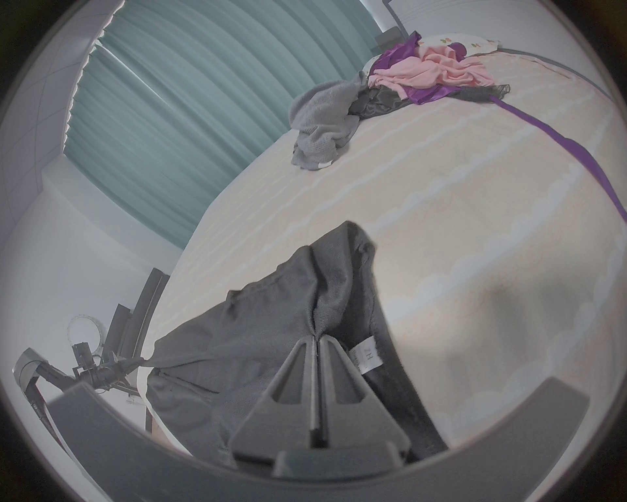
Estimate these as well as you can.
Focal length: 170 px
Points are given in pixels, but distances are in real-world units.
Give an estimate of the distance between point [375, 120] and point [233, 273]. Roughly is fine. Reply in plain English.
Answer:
The 3D distance between point [375, 120] and point [233, 273] comes to 41cm.
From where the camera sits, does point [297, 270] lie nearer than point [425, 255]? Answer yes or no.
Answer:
No.
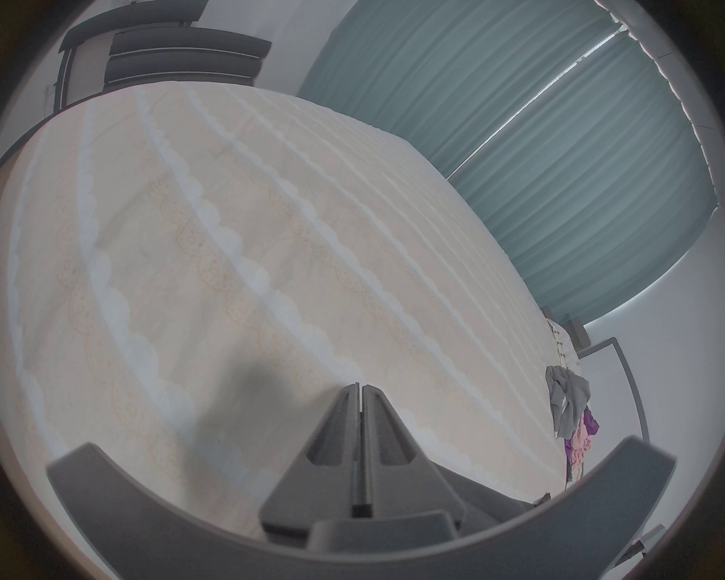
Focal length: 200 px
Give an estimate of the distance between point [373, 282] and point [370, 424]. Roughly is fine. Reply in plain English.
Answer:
The 3D distance between point [373, 282] and point [370, 424] comes to 12cm.
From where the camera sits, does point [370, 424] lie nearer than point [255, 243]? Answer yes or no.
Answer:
Yes.
